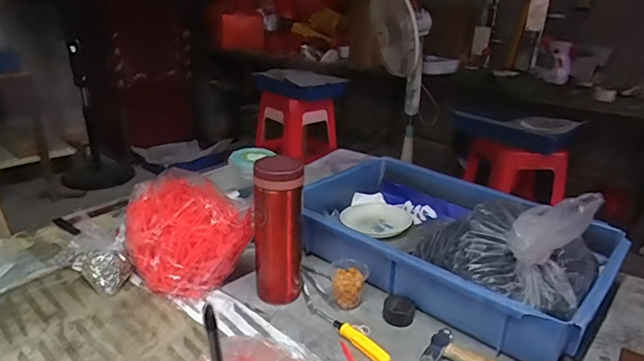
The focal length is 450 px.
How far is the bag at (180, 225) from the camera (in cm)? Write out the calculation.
Edge pixels: (188, 171), (188, 298)
Actual size ≈ 17.5 cm
Size in the image = 298 − 171 = 127 px
Depth = focal length × actual size / size in the image = 450 × 17.5 / 127 = 62.0 cm
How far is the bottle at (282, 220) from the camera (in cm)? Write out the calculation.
Edge pixels: (278, 155), (278, 305)
Actual size ≈ 18.8 cm
Size in the image = 305 − 155 = 150 px
Depth = focal length × actual size / size in the image = 450 × 18.8 / 150 = 56.4 cm
